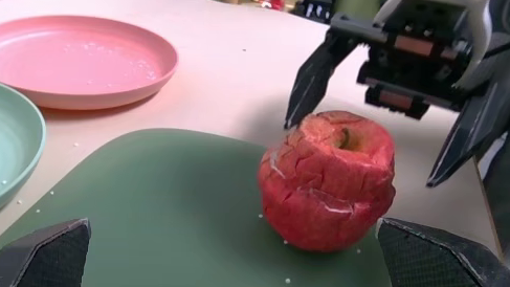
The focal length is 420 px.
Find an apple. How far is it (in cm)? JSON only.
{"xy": [327, 180], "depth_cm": 20.6}
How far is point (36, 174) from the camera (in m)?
0.271
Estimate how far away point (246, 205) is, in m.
0.263
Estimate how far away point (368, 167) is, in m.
0.199
